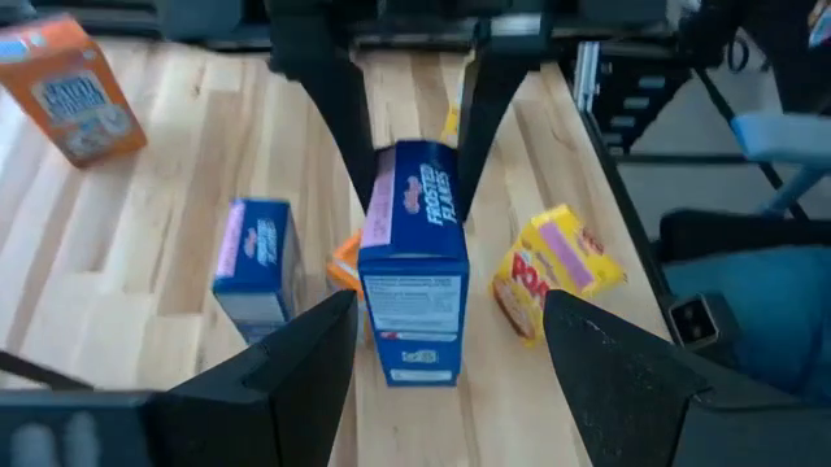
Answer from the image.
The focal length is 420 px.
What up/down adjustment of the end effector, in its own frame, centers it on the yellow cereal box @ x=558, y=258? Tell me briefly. Go 6.5 cm down.
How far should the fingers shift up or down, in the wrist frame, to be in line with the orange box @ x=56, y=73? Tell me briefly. Should be 6.6 cm up.
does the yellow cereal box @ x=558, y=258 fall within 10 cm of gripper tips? Nope.
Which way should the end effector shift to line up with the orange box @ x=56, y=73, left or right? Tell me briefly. The answer is left.
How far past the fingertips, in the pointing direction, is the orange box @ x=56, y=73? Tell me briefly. Around 28.7 cm forward.
